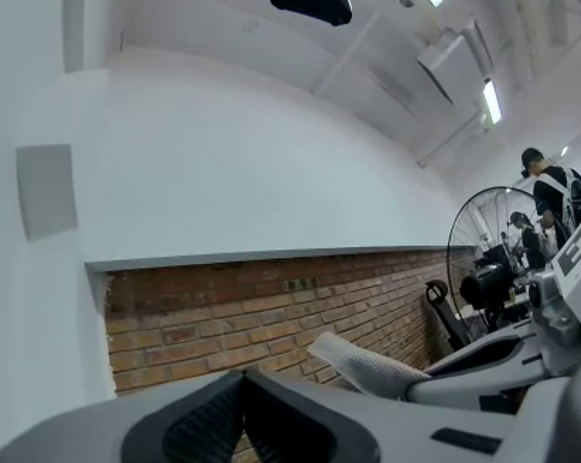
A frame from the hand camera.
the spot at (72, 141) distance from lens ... 335 mm.
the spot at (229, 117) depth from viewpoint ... 1035 mm.
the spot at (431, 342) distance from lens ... 1387 mm.
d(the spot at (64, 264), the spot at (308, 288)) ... 901 mm.
